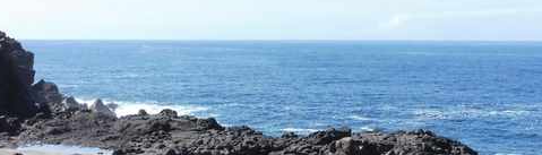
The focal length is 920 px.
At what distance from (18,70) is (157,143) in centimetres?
2164

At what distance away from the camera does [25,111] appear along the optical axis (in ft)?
217

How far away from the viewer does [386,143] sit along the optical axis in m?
49.1

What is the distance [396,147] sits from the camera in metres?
47.3

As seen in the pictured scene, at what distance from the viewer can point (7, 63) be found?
68.0 metres

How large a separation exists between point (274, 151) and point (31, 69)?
126 ft

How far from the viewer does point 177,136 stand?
5555 centimetres

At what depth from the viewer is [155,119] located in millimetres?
59541

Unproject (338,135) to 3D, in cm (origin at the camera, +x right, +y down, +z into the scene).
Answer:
(358, 304, 4868)

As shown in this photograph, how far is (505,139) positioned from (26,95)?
3819cm

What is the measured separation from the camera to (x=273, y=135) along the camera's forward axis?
7729 cm

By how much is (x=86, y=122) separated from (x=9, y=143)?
26.0 ft

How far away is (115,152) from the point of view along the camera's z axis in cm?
4970

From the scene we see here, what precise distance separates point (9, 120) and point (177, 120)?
10.8 metres

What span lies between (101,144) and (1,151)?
264 inches

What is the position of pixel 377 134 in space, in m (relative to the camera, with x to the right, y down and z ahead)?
(6.19, 3.29, 53.73)

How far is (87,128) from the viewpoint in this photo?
60.3 meters

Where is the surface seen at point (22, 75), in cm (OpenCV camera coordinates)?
(-1986, -18, 7383)
